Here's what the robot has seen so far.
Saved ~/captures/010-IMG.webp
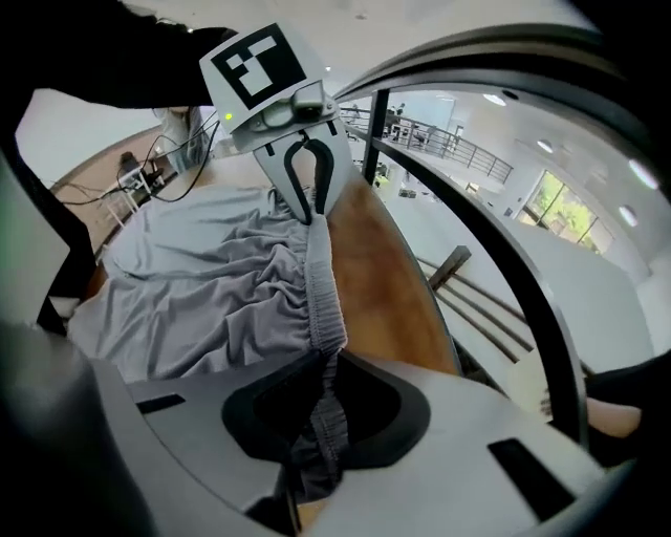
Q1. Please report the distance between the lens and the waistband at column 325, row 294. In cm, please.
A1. 13.0 centimeters.

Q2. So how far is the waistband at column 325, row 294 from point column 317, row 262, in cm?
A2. 3.1 centimeters.

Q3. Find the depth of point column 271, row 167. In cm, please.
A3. 13.3 centimeters.

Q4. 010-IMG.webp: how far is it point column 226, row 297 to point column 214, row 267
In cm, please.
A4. 4.5 centimeters.

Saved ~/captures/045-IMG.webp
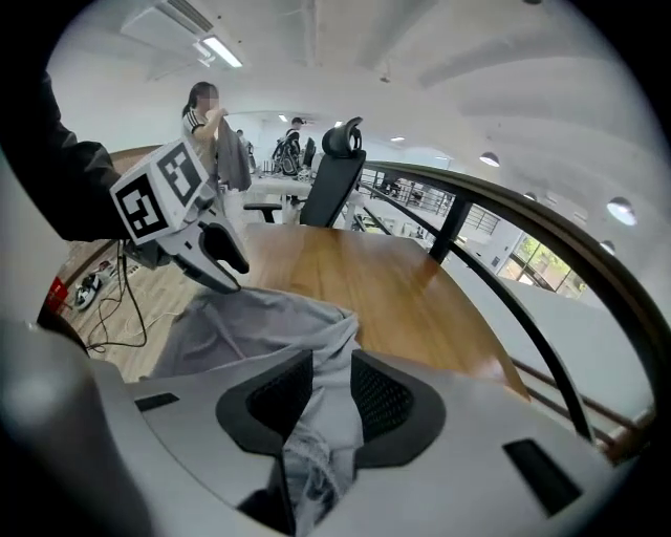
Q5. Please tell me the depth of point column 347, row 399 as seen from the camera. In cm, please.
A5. 15.0 centimeters.

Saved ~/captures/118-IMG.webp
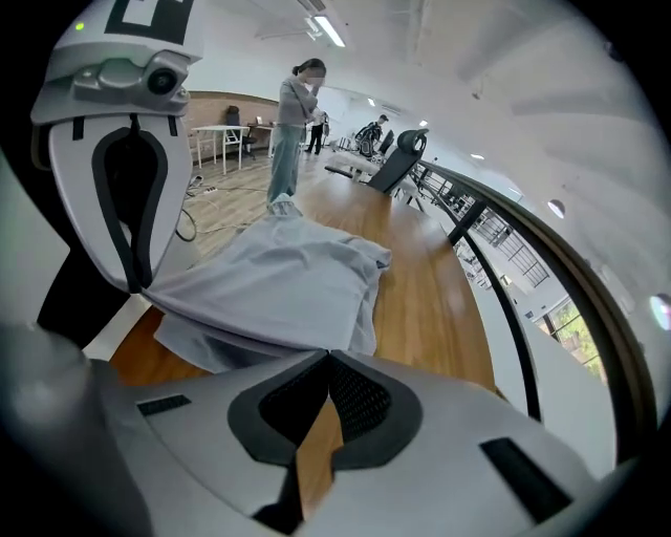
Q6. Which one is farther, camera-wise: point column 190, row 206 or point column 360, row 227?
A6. Point column 190, row 206.

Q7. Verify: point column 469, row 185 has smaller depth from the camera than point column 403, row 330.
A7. No.

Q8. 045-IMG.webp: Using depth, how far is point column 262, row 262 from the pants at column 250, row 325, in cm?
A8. 15.2 centimeters.

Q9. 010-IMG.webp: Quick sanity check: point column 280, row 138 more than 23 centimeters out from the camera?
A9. No.

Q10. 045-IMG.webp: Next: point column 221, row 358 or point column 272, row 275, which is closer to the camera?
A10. Point column 221, row 358.

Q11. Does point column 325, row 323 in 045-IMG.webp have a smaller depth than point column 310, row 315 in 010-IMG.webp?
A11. No.

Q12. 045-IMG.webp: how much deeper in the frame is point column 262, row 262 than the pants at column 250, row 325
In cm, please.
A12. 11.4 centimeters.

